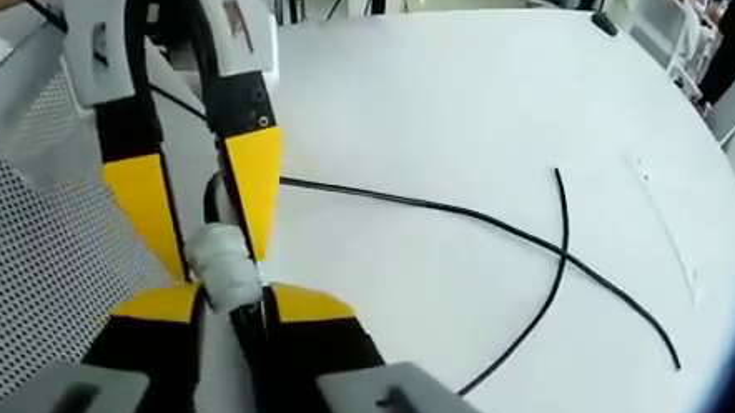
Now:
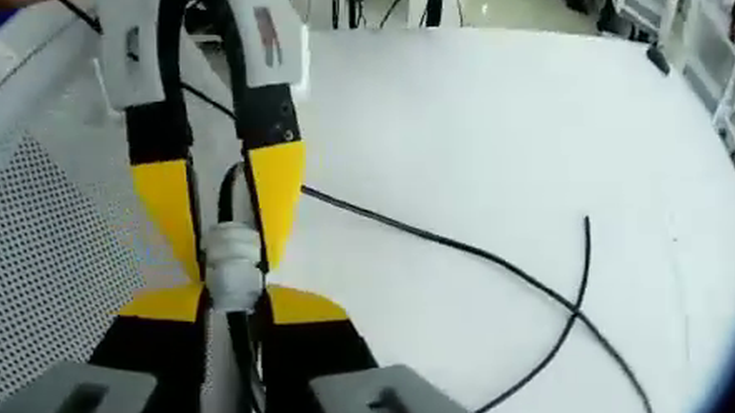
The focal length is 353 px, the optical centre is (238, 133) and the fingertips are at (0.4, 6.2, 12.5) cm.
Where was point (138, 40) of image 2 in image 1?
[106, 36]
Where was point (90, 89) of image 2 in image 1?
[60, 94]
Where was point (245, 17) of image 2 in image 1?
[214, 9]
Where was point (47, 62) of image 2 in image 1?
[16, 69]
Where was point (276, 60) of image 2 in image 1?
[247, 49]
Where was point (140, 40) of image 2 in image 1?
[107, 36]
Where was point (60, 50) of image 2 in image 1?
[28, 57]
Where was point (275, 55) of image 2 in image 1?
[245, 45]
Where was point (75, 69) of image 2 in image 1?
[43, 75]
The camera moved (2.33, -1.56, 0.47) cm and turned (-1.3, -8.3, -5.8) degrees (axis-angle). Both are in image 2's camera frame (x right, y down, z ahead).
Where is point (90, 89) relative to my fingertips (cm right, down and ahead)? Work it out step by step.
Match in image 1: (60, 94)
Lens distortion: too large to triangulate
Depth ≈ 23.5 cm
Right of the camera ≈ -10.5 cm
Down from the camera ≈ -3.2 cm
Offset = (right, down, depth) − fingertips = (-10.5, -3.2, 23.5) − (0.4, 6.2, 12.5) = (-10.9, -9.4, 11.0) cm
Between the fingers? no
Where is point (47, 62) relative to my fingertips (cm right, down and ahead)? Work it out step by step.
Match in image 1: (16, 69)
Lens distortion: too large to triangulate
Depth ≈ 20.3 cm
Right of the camera ≈ -12.5 cm
Down from the camera ≈ -4.7 cm
Offset = (right, down, depth) − fingertips = (-12.5, -4.7, 20.3) − (0.4, 6.2, 12.5) = (-12.9, -10.9, 7.8) cm
Between the fingers? no
